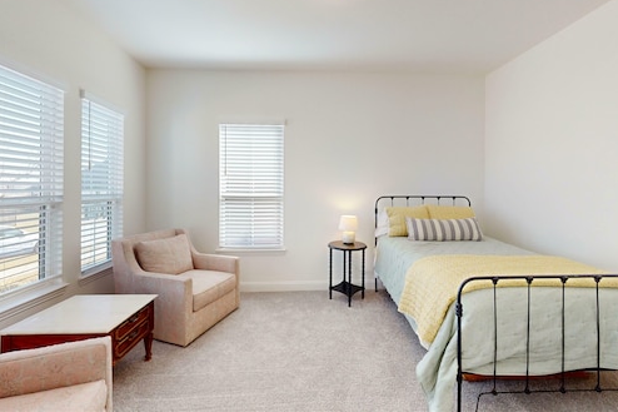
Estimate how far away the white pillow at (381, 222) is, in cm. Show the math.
Edge pixels: (385, 207), (380, 236)
Physical size: about 35.6 cm
Size in the image = sqrt((385 - 380)^2 + (236 - 207)^2) = 29 px
Focal length: about 300 px
Distance from the camera = focal length * physical size / size in the image = 300 * 35.6 / 29 = 368.3 cm
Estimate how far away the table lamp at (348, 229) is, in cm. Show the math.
Edge pixels: (348, 215), (348, 244)
Physical size: about 34.7 cm
Size in the image = 244 - 215 = 29 px
Distance from the camera = focal length * physical size / size in the image = 300 * 34.7 / 29 = 359.0 cm
